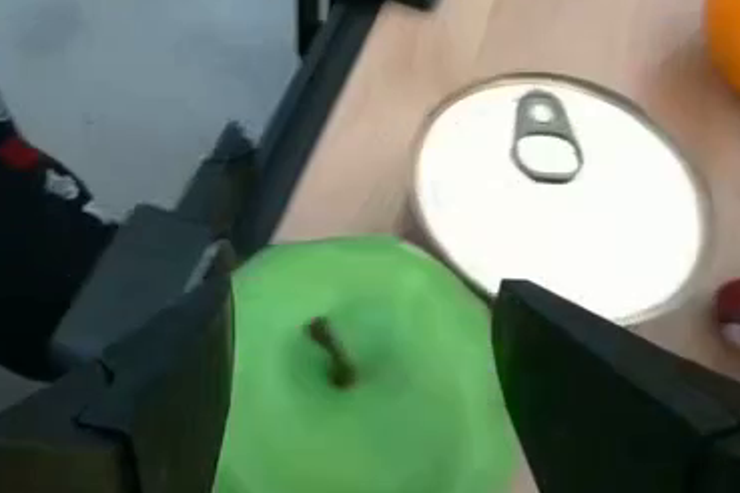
Operator: How far is the green apple @ (353, 389) beyond where the jaws currently end, along the gripper axis? Use centimetres.
Robot: approx. 0.8 cm
Operator: How far is the tin can @ (560, 199) beyond where the jaws currently end, along the gripper axis? Use centimetres.
Robot: approx. 7.1 cm
Operator: Need the vertical delta between the gripper's pointing axis and the green apple @ (353, 389) in gripper coordinates. Use centimetres.
Robot: 2.4 cm down
Operator: Relative to my fingertips, how far to the side is the tin can @ (560, 199)? Use centimetres.
Robot: 6.2 cm to the right
